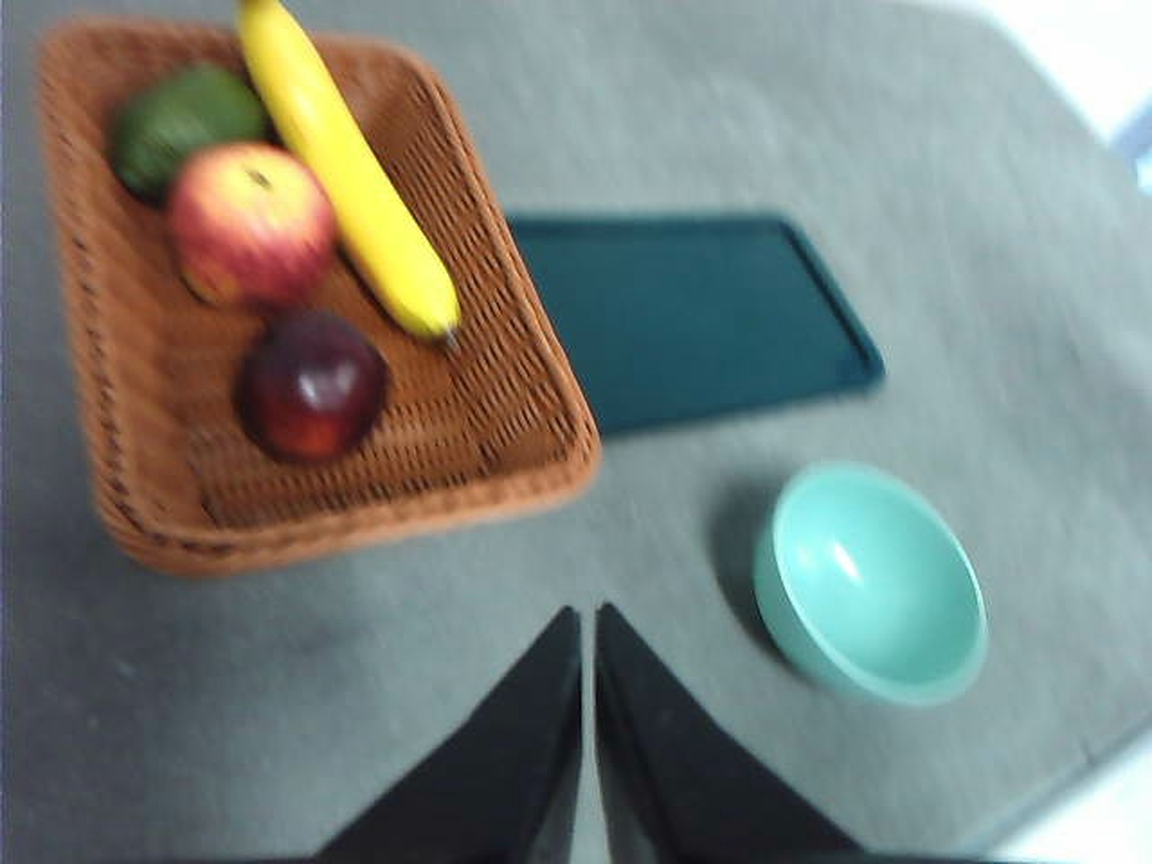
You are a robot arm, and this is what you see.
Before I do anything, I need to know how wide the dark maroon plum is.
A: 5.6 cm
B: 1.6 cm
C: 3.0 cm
A
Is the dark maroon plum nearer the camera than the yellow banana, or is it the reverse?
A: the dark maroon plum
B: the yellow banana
A
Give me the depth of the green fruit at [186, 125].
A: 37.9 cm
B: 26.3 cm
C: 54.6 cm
A
